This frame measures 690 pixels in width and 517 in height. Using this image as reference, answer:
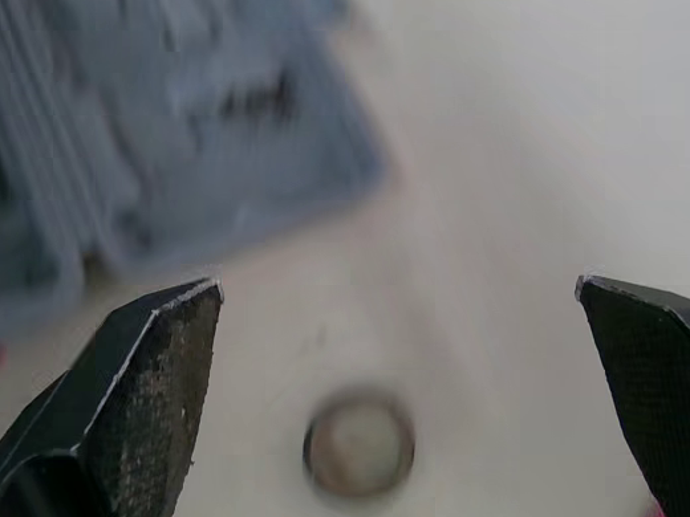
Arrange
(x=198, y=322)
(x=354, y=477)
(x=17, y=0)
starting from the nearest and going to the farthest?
(x=198, y=322)
(x=354, y=477)
(x=17, y=0)

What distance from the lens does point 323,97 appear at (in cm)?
23.0

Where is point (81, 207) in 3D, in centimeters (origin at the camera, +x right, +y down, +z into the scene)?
(-9.6, -1.9, 18.8)

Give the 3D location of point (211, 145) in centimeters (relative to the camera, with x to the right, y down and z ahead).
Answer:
(-5.6, -4.7, 21.7)

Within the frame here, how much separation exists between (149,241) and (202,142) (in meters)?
0.050

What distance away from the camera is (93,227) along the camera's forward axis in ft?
0.615

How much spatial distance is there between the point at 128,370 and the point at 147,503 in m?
0.018

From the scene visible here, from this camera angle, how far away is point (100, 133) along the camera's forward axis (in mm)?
204

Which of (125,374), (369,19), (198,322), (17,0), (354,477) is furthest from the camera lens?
(369,19)

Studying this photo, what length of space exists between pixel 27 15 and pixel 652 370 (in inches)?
9.84

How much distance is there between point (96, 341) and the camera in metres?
0.067

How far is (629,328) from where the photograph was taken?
0.269 feet

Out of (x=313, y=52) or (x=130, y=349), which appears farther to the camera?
(x=313, y=52)

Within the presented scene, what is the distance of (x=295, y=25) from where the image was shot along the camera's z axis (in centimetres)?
23.6

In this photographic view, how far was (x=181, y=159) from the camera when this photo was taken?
8.34 inches

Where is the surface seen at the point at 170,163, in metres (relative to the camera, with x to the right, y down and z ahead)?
(-0.071, -0.039, 0.210)

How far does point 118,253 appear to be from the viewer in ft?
0.618

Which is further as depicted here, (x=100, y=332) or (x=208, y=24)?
(x=208, y=24)

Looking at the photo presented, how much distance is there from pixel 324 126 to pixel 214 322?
14.7 centimetres

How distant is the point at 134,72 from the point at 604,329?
0.680ft

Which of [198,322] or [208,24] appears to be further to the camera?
[208,24]

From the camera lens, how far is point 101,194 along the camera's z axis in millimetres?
194

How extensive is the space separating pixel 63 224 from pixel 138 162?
0.039 m
